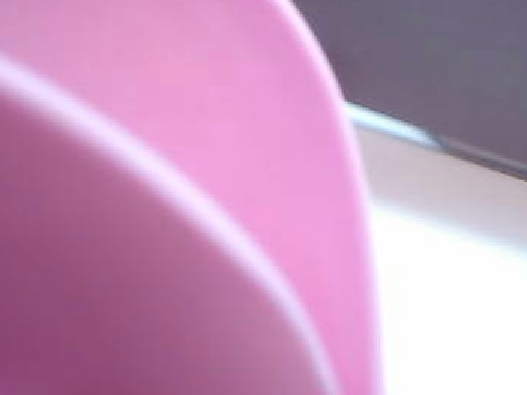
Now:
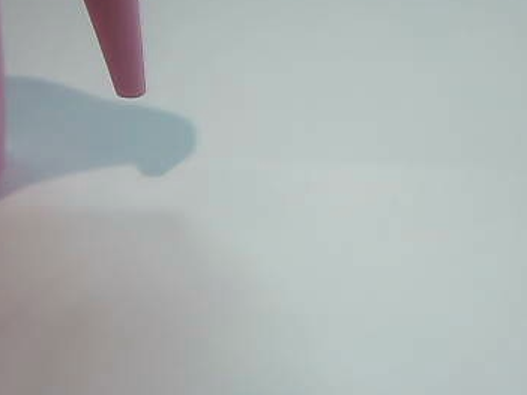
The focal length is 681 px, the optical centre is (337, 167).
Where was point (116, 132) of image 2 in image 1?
out of view
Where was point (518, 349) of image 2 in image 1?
out of view
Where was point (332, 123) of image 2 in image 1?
out of view
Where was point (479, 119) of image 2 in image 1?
out of view
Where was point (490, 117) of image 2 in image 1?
out of view
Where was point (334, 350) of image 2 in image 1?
out of view
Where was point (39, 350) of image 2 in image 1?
out of view
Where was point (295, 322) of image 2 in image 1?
out of view
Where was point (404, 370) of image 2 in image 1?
out of view
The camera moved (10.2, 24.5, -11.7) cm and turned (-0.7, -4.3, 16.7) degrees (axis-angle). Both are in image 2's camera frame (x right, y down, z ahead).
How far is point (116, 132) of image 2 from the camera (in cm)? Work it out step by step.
Same point in image 1: out of view, so can't triangulate
Depth by eye ≈ 36.8 cm
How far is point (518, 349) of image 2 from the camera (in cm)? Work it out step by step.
Same point in image 1: out of view, so can't triangulate
Depth by eye ≈ 24.8 cm
